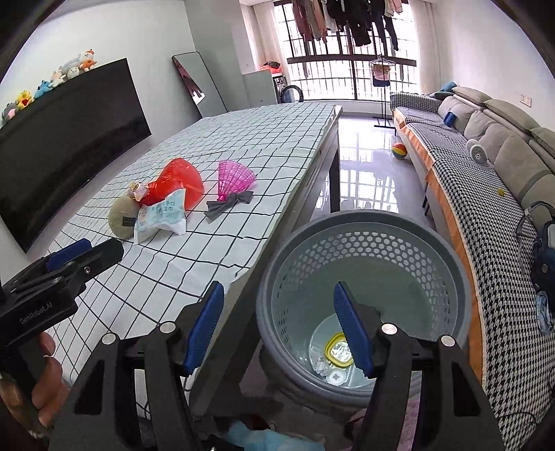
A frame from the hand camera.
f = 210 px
Prompt: Which is closest to the camera between pixel (234, 89) and pixel (294, 297)?
Response: Pixel (294, 297), I think.

Prompt: Which is closest to the camera between pixel (173, 188) and pixel (154, 353)?
Response: Pixel (154, 353), I think.

Prompt: Which is closest to the camera between pixel (169, 158) and pixel (200, 290)?
Response: Pixel (200, 290), I think.

Prompt: Kindly provide the distance between pixel (154, 353) and pixel (200, 290). Answer in centimetres.
Response: It's about 16.7 centimeters.

Prompt: is pixel (159, 127) further away than 300 centimeters from cam
Response: Nope

